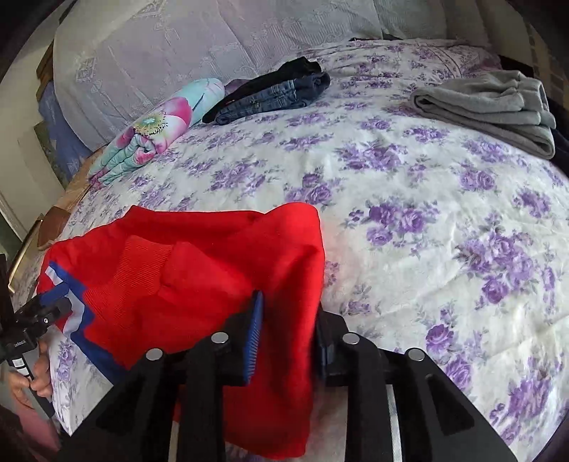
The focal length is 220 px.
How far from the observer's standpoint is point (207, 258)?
141mm

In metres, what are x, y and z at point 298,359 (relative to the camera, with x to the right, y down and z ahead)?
(0.005, 0.050, 0.084)

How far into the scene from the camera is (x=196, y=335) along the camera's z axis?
0.11 m

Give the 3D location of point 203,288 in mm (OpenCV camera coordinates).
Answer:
(-50, 28, 126)

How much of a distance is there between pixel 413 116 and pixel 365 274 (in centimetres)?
28.6

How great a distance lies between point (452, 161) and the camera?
16.4 cm

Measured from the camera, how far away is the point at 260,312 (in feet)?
0.33

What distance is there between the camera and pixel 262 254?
12.8cm

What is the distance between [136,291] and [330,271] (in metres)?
0.14

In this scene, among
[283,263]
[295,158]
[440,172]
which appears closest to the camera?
[283,263]

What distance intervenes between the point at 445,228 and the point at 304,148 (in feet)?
0.59

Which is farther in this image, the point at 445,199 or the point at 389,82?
the point at 389,82

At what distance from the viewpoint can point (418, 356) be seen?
0.06 meters

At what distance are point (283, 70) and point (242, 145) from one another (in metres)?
0.24

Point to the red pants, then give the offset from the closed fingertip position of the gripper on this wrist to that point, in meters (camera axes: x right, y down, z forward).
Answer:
(213, 270), offset (-0.046, -0.019, 0.003)

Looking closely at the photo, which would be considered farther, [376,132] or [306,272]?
[376,132]

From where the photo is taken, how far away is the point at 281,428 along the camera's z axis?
0.228 ft

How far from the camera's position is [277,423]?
0.07m
